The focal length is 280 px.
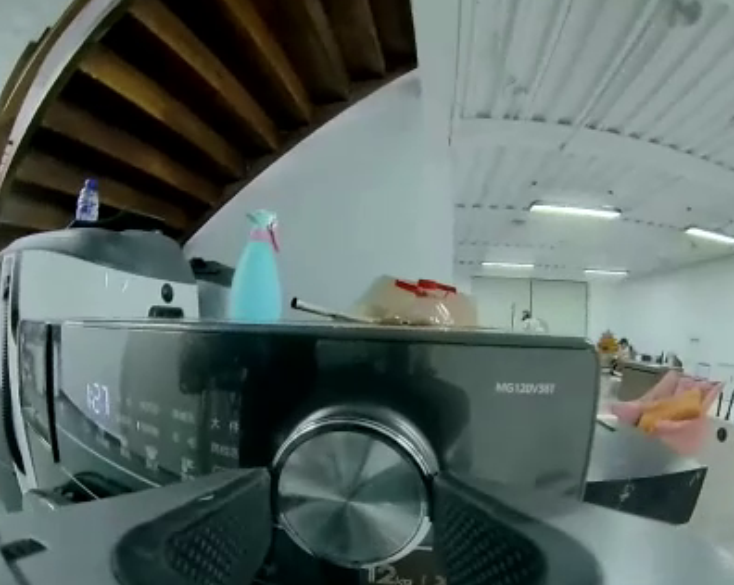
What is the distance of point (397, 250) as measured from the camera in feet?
5.777

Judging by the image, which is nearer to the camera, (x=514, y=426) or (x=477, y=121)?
(x=514, y=426)

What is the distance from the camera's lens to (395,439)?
8.3 cm

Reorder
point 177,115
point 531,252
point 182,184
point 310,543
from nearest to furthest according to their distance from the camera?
point 310,543
point 177,115
point 182,184
point 531,252

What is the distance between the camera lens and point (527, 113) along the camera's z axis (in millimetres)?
2161

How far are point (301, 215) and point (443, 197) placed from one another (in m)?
1.190

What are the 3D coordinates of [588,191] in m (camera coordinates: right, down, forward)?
(3.000, -1.472, 3.212)

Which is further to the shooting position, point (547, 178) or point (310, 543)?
point (547, 178)

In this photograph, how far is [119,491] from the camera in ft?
0.370

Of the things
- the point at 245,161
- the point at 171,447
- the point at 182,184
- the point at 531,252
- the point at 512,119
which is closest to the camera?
the point at 171,447

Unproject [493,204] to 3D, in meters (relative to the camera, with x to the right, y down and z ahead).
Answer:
(2.008, -1.439, 4.223)

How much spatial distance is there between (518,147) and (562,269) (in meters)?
3.885

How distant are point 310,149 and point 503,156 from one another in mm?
2280

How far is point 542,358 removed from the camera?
110 millimetres

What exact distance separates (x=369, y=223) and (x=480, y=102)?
1.600 metres

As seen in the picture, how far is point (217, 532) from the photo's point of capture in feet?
0.165

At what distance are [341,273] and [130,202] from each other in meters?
1.376

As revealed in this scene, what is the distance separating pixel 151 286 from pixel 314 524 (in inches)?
30.53

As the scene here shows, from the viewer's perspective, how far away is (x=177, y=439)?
0.115m

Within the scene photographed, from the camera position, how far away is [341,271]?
5.740ft

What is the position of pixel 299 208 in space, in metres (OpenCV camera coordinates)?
(-0.436, -0.557, 1.783)

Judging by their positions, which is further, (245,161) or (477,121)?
(477,121)

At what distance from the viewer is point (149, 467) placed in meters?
0.118
